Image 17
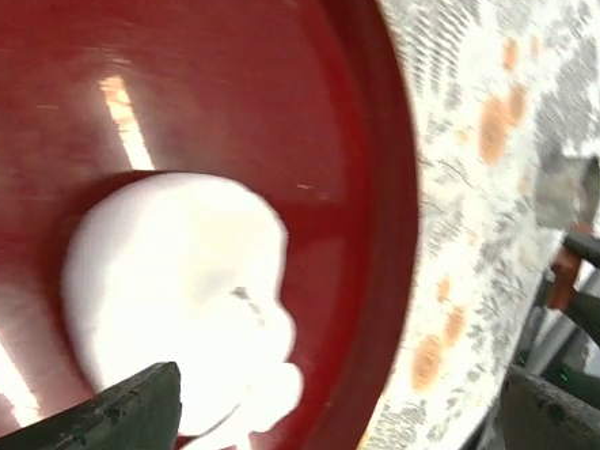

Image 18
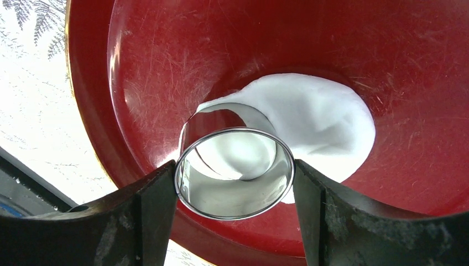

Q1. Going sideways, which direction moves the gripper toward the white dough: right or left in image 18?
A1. right

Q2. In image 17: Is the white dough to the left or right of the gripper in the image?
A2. left

